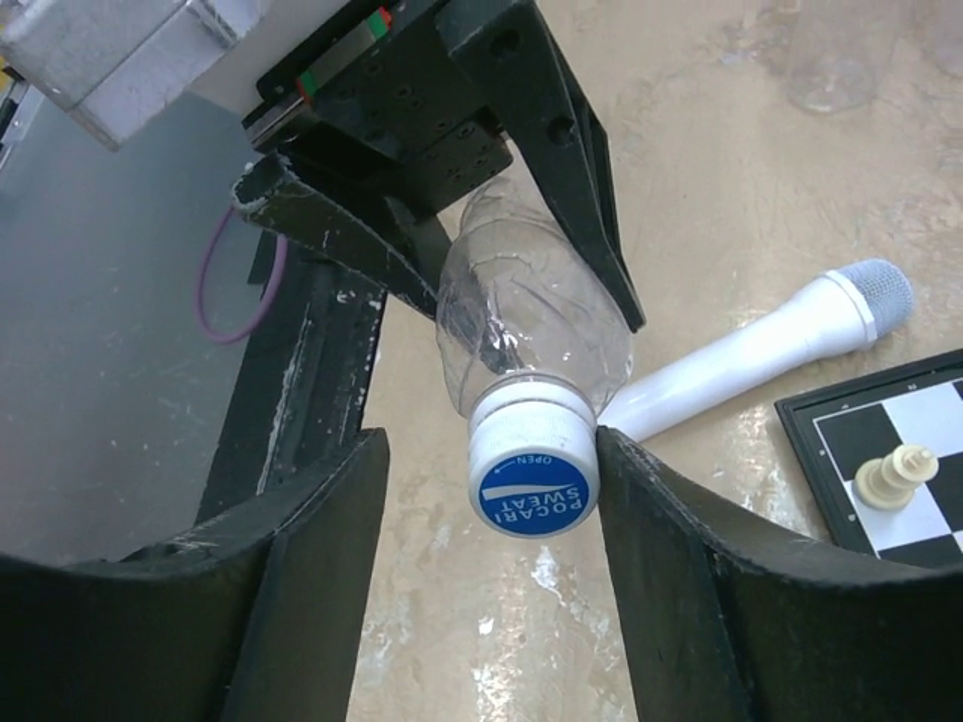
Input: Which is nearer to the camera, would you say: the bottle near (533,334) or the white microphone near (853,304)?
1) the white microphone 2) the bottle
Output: 2
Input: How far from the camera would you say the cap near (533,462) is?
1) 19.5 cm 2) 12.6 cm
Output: 2
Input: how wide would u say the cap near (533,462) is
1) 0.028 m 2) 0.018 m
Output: 1
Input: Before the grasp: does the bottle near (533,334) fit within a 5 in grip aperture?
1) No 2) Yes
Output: 2
